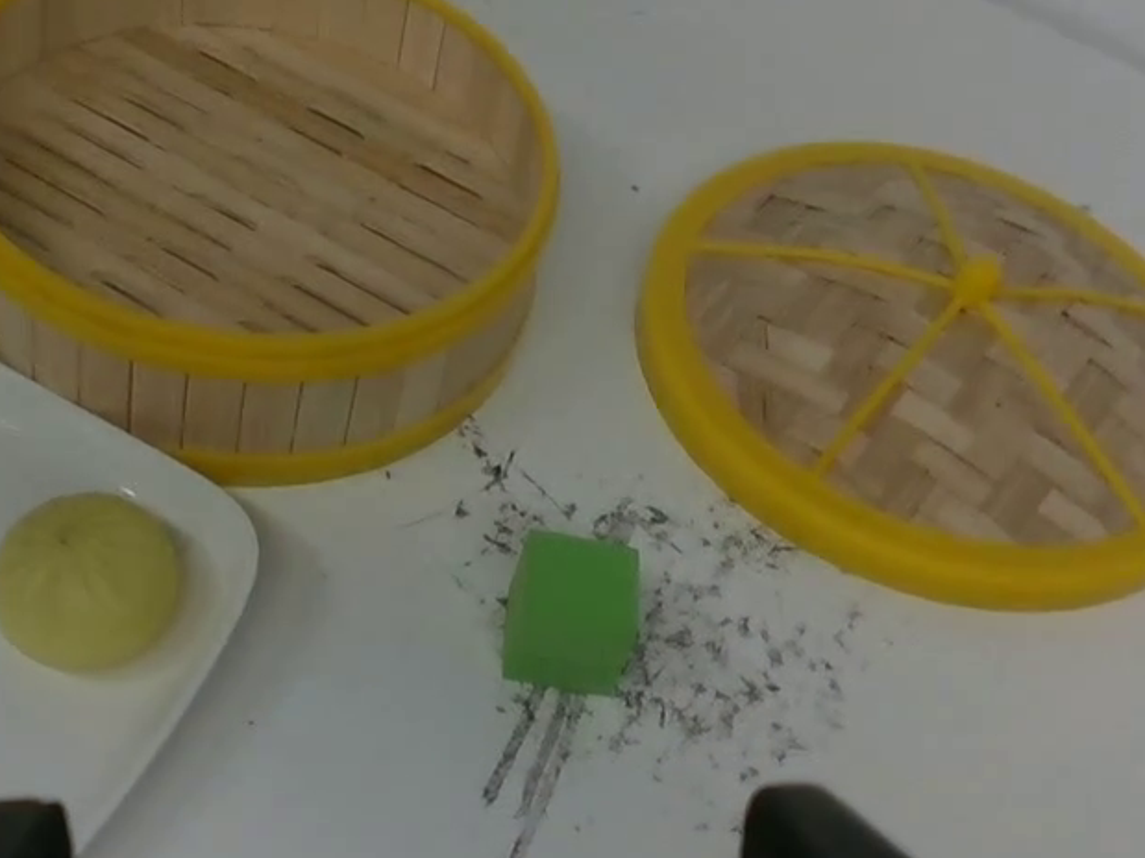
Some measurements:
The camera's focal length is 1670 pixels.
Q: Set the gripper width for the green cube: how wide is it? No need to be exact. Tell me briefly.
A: I'd put it at 4 cm.
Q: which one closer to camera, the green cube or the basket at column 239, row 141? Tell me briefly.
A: The green cube is closer to the camera.
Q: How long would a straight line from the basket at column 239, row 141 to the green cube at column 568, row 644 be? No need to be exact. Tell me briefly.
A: Roughly 24 cm in a straight line.
